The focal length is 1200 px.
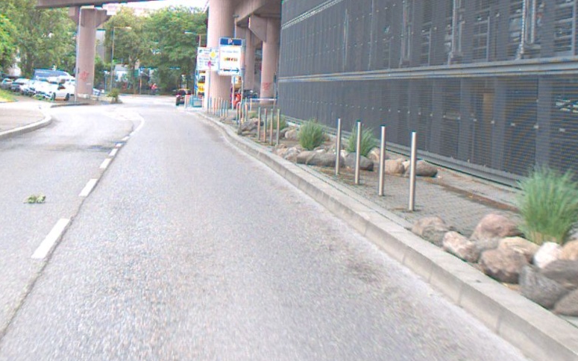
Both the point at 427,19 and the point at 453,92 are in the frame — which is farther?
the point at 427,19

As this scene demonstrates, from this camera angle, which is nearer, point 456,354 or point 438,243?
point 456,354

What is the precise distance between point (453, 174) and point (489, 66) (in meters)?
2.26

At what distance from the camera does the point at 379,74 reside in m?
33.6

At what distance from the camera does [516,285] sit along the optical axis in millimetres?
8899

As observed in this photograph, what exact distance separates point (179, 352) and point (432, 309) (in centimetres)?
236

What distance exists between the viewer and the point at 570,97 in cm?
1776

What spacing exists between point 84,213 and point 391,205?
3724mm

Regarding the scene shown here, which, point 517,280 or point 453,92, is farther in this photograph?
point 453,92

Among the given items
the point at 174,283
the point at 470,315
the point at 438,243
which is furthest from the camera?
the point at 438,243

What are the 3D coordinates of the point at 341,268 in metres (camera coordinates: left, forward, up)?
(-0.45, 10.48, -0.72)

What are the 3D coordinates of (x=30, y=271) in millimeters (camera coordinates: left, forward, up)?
(2094, 9725, -709)

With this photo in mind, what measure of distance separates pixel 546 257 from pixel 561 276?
1463mm

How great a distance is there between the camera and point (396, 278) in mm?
10039

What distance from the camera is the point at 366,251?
11.6 meters

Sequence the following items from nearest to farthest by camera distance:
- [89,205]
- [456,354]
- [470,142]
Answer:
[456,354]
[89,205]
[470,142]

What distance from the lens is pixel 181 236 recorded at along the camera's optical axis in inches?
487

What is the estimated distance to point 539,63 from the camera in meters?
19.2

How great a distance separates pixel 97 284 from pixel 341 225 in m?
5.03

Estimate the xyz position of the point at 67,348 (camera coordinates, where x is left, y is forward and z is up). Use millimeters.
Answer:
(1278, 6971, -926)

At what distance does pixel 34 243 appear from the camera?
11.6 m

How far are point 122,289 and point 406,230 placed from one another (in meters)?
3.85

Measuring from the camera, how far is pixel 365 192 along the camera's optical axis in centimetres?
1654
